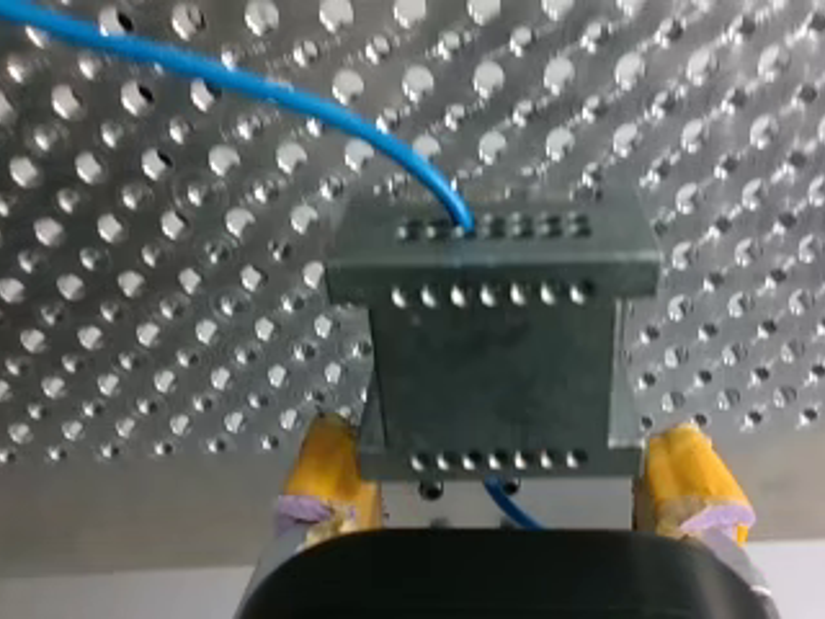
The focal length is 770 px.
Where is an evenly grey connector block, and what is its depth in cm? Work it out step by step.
Position in the image: (501, 398)
Endpoints: (491, 206), (494, 474)
Size in the image = sqrt((494 - 491)**2 + (474 - 206)**2) = 268 px
True size ~ 3.9 cm
Depth = focal length * true size / size in the image = 770 * 3.9 / 268 = 11.2 cm
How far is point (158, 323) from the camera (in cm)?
26.3
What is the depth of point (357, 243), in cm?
9.9
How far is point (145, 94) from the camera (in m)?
0.223
